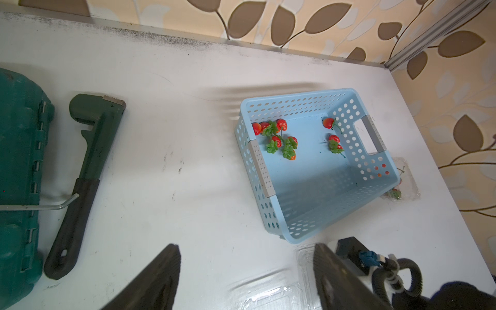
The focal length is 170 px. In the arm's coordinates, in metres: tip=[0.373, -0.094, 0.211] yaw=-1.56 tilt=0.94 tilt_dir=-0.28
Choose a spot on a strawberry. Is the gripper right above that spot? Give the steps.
Strawberry: at (281, 123)
Where the gripper would land: (200, 241)
Offset right in the image ≈ 0.143 m
Offset up in the image ≈ 0.212 m
Image right, in the arm's axes = (cos(yaw), sin(yaw)) = (cos(-1.56), sin(-1.56)) = (0.011, -1.000)
Image up, in the arm's axes = (-sin(yaw), cos(yaw)) = (1.000, 0.011)
Move = offset right * image right + offset up * image up = 0.143 * (0.011, -1.000) + 0.212 * (1.000, 0.011) = (0.214, -0.141) m
New position = tip + move = (0.373, -0.094) + (0.214, -0.141) = (0.587, -0.235) m
Length of the move = sqrt(0.214^2 + (-0.141)^2) = 0.256 m
Lined up (within 0.02 m)? 0.256 >= 0.02, so no
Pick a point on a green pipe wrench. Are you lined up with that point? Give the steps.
Green pipe wrench: at (97, 111)
Where the gripper would land: (200, 241)
Offset right in the image ≈ -0.167 m
Offset up in the image ≈ 0.162 m
Image right, in the arm's axes = (cos(yaw), sin(yaw)) = (cos(-1.56), sin(-1.56)) = (0.011, -1.000)
Image up, in the arm's axes = (-sin(yaw), cos(yaw)) = (1.000, 0.011)
Move = offset right * image right + offset up * image up = -0.167 * (0.011, -1.000) + 0.162 * (1.000, 0.011) = (0.160, 0.169) m
New position = tip + move = (0.373, -0.094) + (0.160, 0.169) = (0.533, 0.075) m
Length of the move = sqrt(0.160^2 + 0.169^2) = 0.233 m
Lined up (within 0.02 m)? 0.233 >= 0.02, so no
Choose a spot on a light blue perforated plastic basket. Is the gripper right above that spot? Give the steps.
Light blue perforated plastic basket: at (309, 191)
Where the gripper would land: (200, 241)
Offset right in the image ≈ 0.209 m
Offset up in the image ≈ 0.086 m
Image right, in the arm's axes = (cos(yaw), sin(yaw)) = (cos(-1.56), sin(-1.56)) = (0.011, -1.000)
Image up, in the arm's axes = (-sin(yaw), cos(yaw)) = (1.000, 0.011)
Move = offset right * image right + offset up * image up = 0.209 * (0.011, -1.000) + 0.086 * (1.000, 0.011) = (0.088, -0.208) m
New position = tip + move = (0.373, -0.094) + (0.088, -0.208) = (0.461, -0.302) m
Length of the move = sqrt(0.088^2 + (-0.208)^2) = 0.226 m
Lined up (within 0.02 m)? 0.226 >= 0.02, so no
